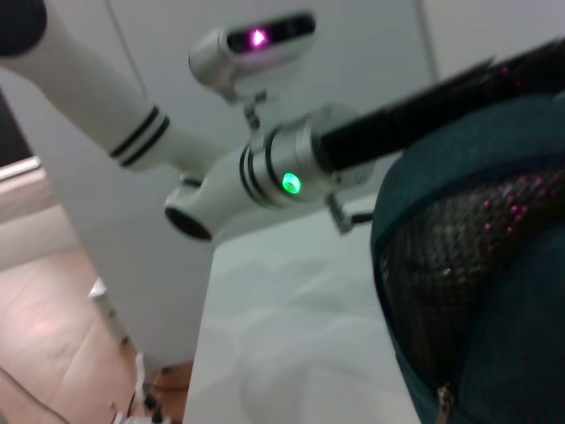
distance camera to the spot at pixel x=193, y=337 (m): 1.73
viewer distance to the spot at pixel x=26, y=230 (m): 3.67
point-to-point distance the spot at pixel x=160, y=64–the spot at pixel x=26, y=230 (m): 2.87
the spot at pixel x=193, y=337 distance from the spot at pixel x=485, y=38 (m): 1.24
